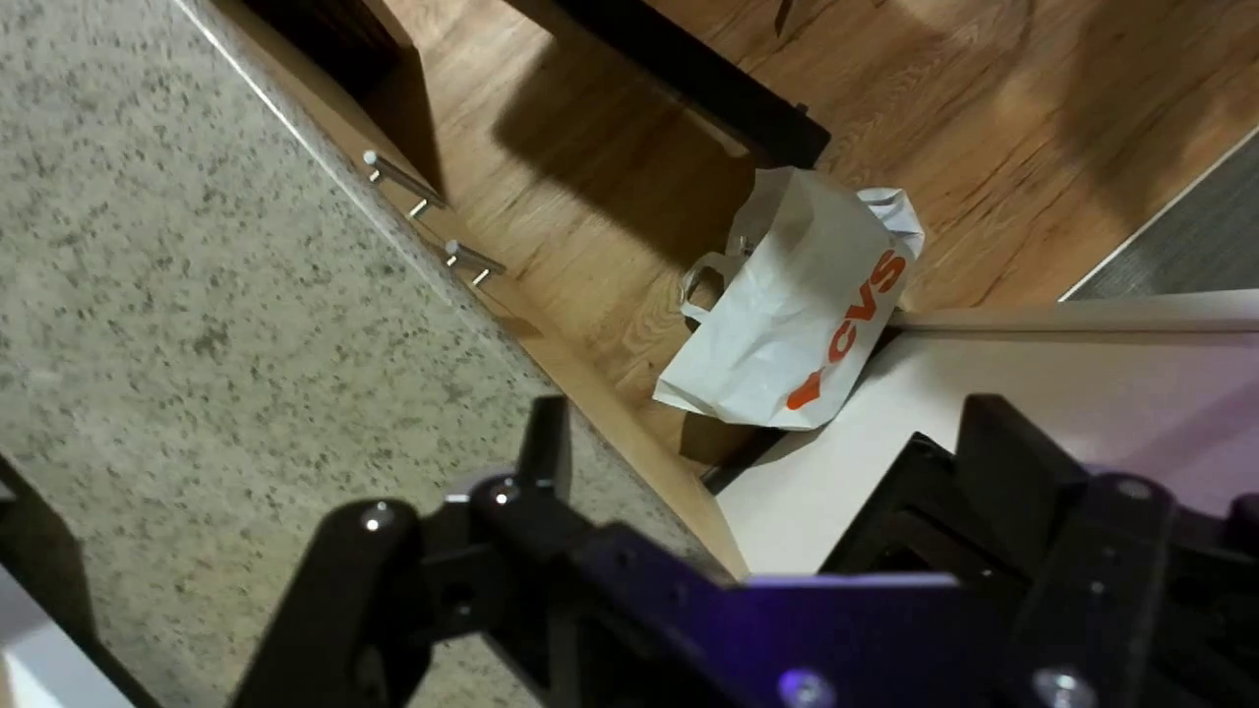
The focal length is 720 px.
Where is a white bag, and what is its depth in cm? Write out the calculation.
Location: (806, 306)
Endpoints: (758, 426), (826, 177)
Apparent size = √((826 − 758)² + (426 − 177)²) = 258 px
True size ≈ 33.3 cm
Distance from the camera = focal length × true size ÷ apparent size = 720 × 33.3 ÷ 258 = 92.9 cm
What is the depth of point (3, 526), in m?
0.377
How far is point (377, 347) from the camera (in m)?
0.377
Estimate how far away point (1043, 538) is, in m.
0.129
